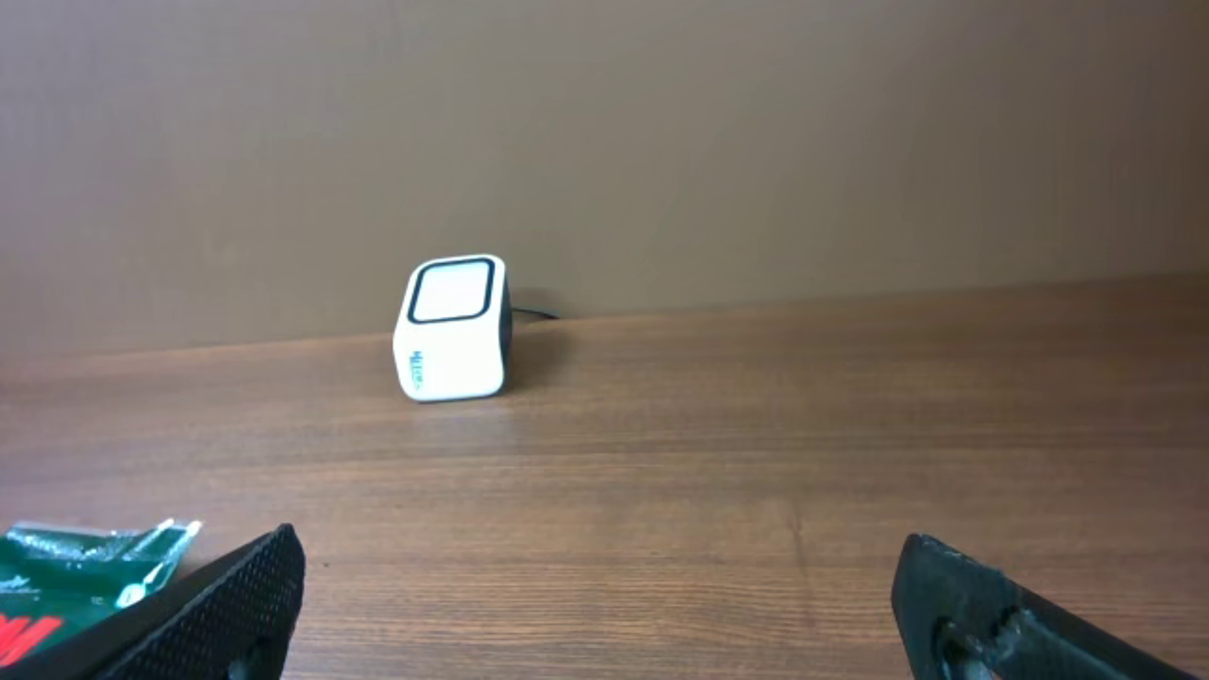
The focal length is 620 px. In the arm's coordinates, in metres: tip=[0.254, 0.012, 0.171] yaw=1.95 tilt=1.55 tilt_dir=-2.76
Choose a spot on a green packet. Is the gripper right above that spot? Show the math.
Green packet: at (78, 573)
Going straight down, the gripper lands: below the picture
Offset right in the picture ≈ -0.322 m
Offset up in the picture ≈ 0.183 m
Picture right, in the arm's axes = (cos(yaw), sin(yaw)) = (cos(1.95), sin(1.95)) = (-0.370, 0.929)
Picture up, in the arm's axes = (-sin(yaw), cos(yaw)) = (-0.929, -0.370)
Move = offset right × picture right + offset up × picture up = -0.322 × (-0.370, 0.929) + 0.183 × (-0.929, -0.370) = (-0.051, -0.367) m
Goal = tip + move = (0.254, 0.012) + (-0.051, -0.367) = (0.203, -0.355) m
Distance to move = √((-0.051)² + (-0.367)²) = 0.371 m
Lined up (within 0.02 m)? 0.371 ≥ 0.02, so no
